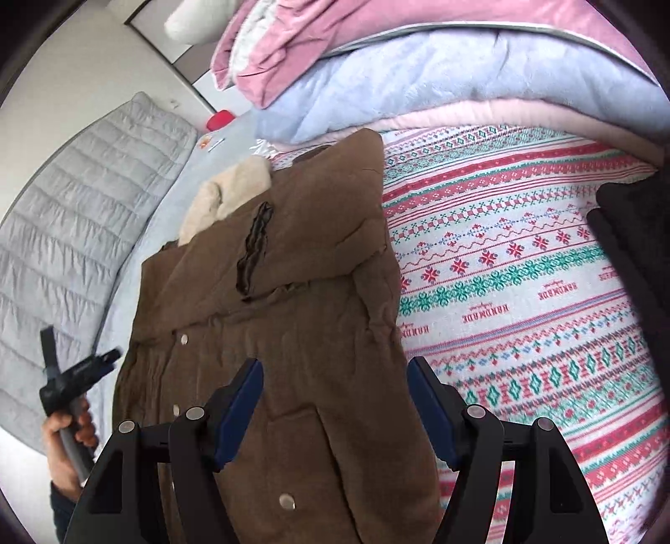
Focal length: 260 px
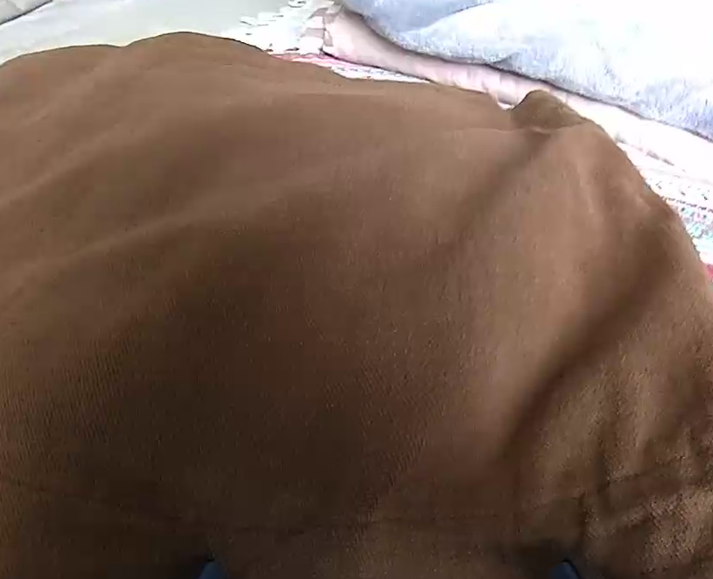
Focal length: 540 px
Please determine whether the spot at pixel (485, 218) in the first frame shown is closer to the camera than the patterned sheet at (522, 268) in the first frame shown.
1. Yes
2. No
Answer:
2. No
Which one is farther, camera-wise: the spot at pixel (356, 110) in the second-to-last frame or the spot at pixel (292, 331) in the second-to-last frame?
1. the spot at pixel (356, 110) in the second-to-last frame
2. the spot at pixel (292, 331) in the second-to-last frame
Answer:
1. the spot at pixel (356, 110) in the second-to-last frame
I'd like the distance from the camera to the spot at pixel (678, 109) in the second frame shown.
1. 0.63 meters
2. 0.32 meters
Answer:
2. 0.32 meters
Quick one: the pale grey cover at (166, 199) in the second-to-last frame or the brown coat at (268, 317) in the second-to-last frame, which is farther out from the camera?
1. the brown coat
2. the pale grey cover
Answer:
2. the pale grey cover
